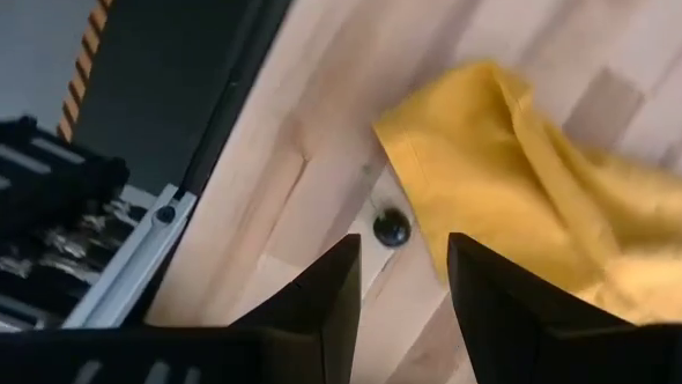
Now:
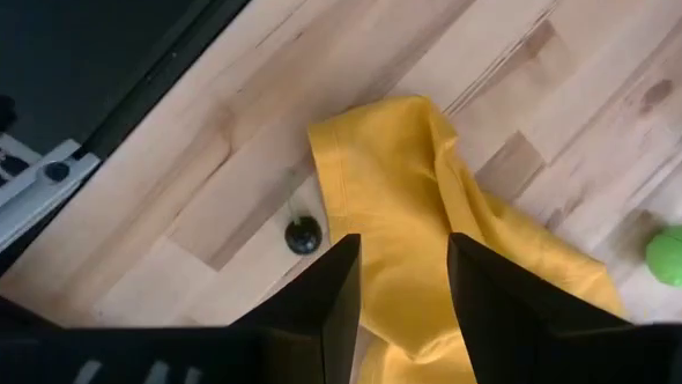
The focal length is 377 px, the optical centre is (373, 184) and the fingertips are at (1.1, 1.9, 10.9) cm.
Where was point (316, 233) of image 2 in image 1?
[403, 224]
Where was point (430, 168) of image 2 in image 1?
[509, 132]
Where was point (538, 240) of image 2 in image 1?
[652, 183]
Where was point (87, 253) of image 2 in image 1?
[207, 280]
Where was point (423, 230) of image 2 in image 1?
[514, 199]
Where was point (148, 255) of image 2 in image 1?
[254, 274]
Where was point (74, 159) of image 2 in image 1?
[176, 200]
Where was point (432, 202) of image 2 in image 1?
[519, 167]
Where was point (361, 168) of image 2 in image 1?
[435, 150]
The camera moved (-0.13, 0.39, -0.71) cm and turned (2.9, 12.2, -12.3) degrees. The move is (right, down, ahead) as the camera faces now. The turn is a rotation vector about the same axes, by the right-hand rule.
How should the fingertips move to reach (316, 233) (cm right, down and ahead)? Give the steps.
In image 1: (403, 224)
Lens distortion: small
Corrected for the turn = (403, 224) rotated by (-2.9, -12.2, 12.3) degrees = (311, 241)
Parallax in y = 241 - 233 = 8 px, too small to triangulate
Depth by eye ≈ 24.5 cm
Right of the camera = (x - centre x) * depth / focal length = (316 - 373) * 24.5 / 377 = -3.7 cm
Down from the camera = (y - centre y) * depth / focal length = (233 - 184) * 24.5 / 377 = 3.2 cm
Offset = (right, down, depth) - fingertips = (-3.7, 3.2, 24.5) - (1.1, 1.9, 10.9) = (-4.8, 1.3, 13.6) cm
Between the fingers? no
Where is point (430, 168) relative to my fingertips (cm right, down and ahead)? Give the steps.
In image 1: (509, 132)
Lens distortion: small
Corrected for the turn = (509, 132) rotated by (-2.9, -12.2, 12.3) degrees = (429, 174)
Parallax in y = 174 - 168 = 6 px, too small to triangulate
Depth by eye ≈ 25.3 cm
Right of the camera = (x - centre x) * depth / focal length = (430 - 373) * 25.3 / 377 = 3.8 cm
Down from the camera = (y - centre y) * depth / focal length = (168 - 184) * 25.3 / 377 = -1.1 cm
Offset = (right, down, depth) - fingertips = (3.8, -1.1, 25.3) - (1.1, 1.9, 10.9) = (2.7, -3.0, 14.4) cm
Between the fingers? no
